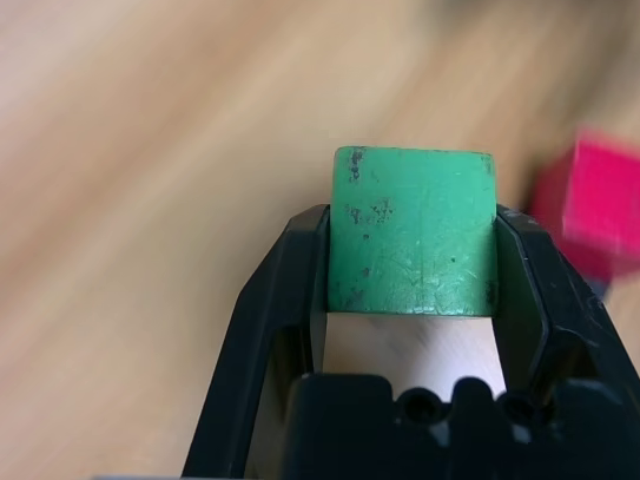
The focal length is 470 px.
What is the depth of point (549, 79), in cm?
22.6
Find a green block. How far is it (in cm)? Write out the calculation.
Pixel: (413, 211)
Edge pixels: (411, 314), (416, 150)
Size in the image = √((416 - 411)² + (314 - 150)²) = 164 px
Physical size ≈ 3.9 cm
Depth = focal length × physical size / size in the image = 470 × 3.9 / 164 = 11.2 cm
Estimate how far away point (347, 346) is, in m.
0.182
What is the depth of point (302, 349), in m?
0.079
